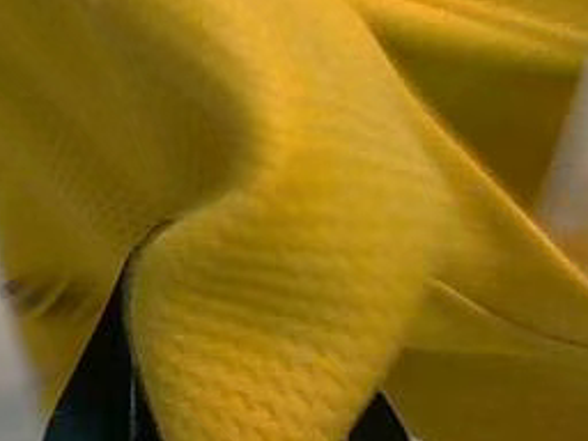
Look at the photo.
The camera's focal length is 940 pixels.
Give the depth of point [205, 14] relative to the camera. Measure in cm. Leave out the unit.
7.1
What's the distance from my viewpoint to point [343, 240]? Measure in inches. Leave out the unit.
2.7
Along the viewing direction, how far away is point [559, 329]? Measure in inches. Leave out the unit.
4.5
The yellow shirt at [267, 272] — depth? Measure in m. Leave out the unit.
0.067
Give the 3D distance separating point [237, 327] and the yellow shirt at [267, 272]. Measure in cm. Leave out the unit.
0.4
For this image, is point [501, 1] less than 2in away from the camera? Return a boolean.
false
